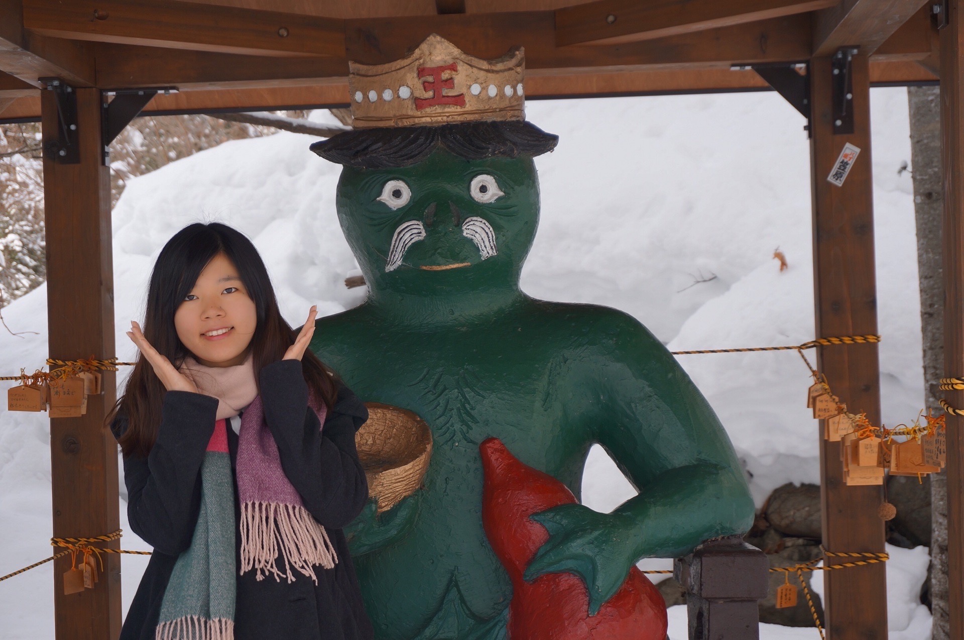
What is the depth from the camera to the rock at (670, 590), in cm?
475.4
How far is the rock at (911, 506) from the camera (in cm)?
468.0
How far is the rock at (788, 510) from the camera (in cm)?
469.1
